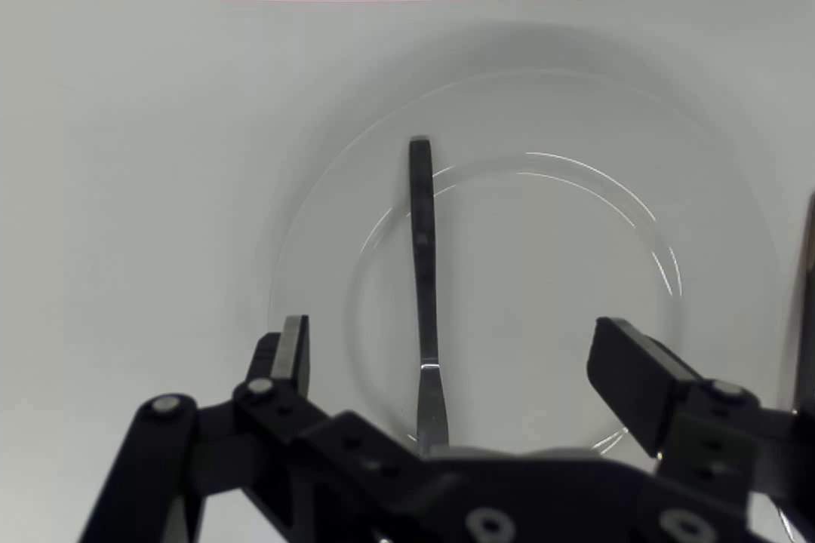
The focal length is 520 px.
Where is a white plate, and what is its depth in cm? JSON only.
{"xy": [599, 221], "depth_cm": 27.0}
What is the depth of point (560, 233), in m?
0.27
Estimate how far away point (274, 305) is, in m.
0.27
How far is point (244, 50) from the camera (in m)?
0.28
